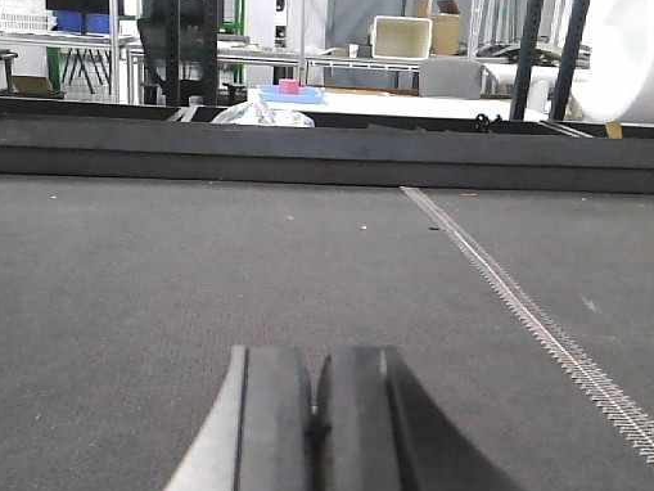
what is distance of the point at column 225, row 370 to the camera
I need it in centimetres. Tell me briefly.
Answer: The depth of the point at column 225, row 370 is 45.1 cm.
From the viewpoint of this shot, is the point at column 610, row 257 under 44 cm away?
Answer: No
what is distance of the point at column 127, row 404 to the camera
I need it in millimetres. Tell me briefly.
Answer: Along the camera's viewing axis, the point at column 127, row 404 is 406 mm out.
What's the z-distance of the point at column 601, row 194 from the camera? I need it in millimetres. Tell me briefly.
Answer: The range from the camera to the point at column 601, row 194 is 982 mm.
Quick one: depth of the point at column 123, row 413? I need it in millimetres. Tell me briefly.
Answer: The point at column 123, row 413 sits 396 mm from the camera.
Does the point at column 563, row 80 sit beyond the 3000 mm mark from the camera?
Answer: No
